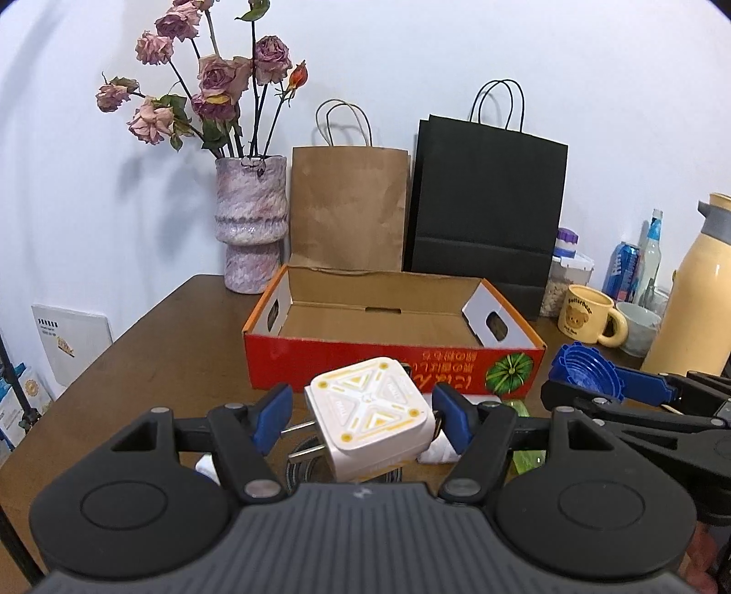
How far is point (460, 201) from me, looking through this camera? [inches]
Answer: 20.4
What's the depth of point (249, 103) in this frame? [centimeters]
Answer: 55.1
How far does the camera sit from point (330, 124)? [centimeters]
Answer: 57.2
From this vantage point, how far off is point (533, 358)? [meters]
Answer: 0.348
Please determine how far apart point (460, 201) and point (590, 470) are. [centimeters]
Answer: 51.5
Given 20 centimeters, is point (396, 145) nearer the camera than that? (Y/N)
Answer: N
